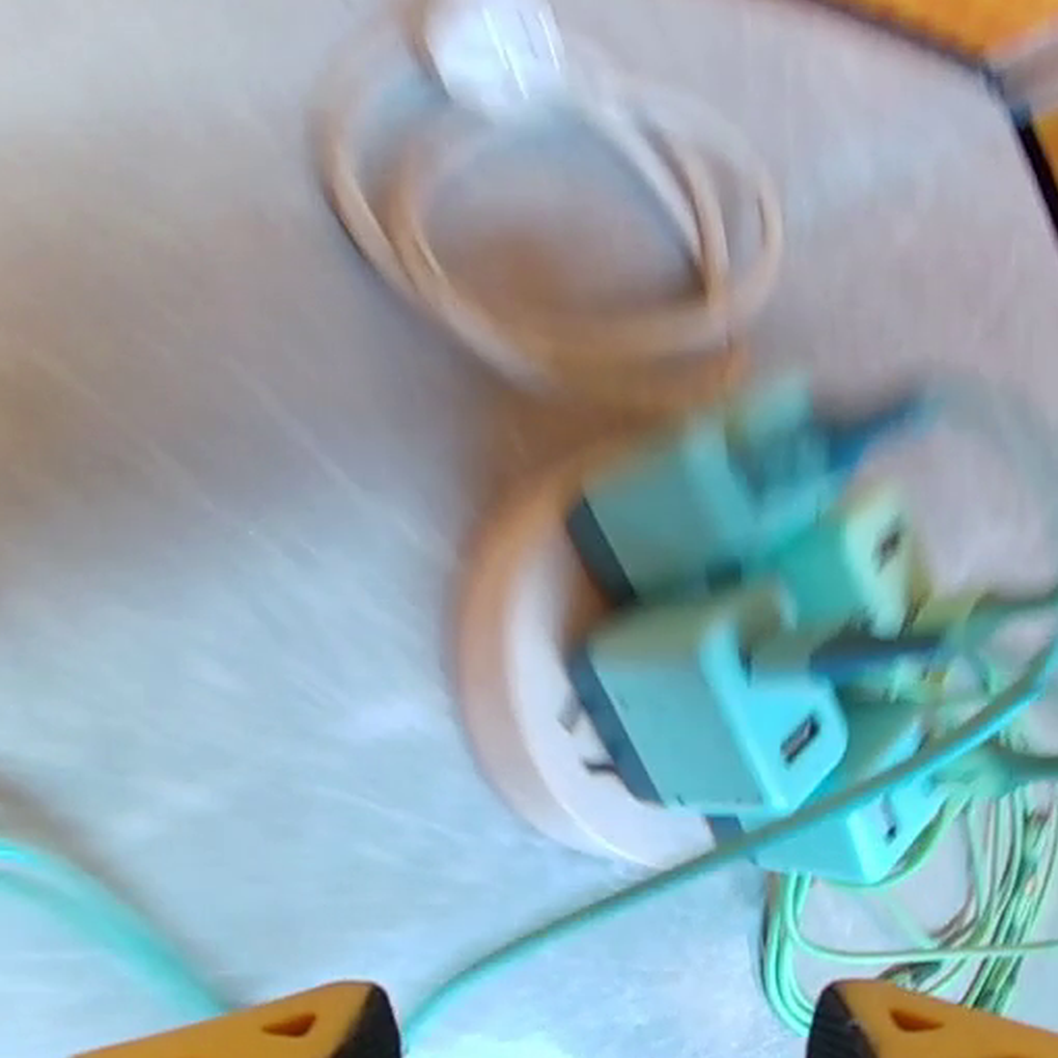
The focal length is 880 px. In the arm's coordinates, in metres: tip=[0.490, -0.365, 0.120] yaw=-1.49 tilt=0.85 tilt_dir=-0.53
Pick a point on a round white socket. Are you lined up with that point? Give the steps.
Round white socket: at (532, 602)
Where the gripper would land, going straight down: (327, 870)
Error right in the picture: about 0.035 m
Error up in the picture: about 0.058 m
Picture right, in the arm's axes = (cos(yaw), sin(yaw)) = (cos(-1.49), sin(-1.49)) = (0.081, -0.997)
Picture up, in the arm's axes = (-sin(yaw), cos(yaw)) = (0.997, 0.081)
Move = error right * picture right + error up * picture up = 0.035 * (0.081, -0.997) + 0.058 * (0.997, 0.081) = (0.061, -0.030) m
Target = tip + move = (0.490, -0.365) + (0.061, -0.030) = (0.551, -0.395) m
Length of the move = sqrt(0.061^2 + (-0.030)^2) = 0.068 m
Lined up (within 0.02 m)? 0.068 >= 0.02, so no
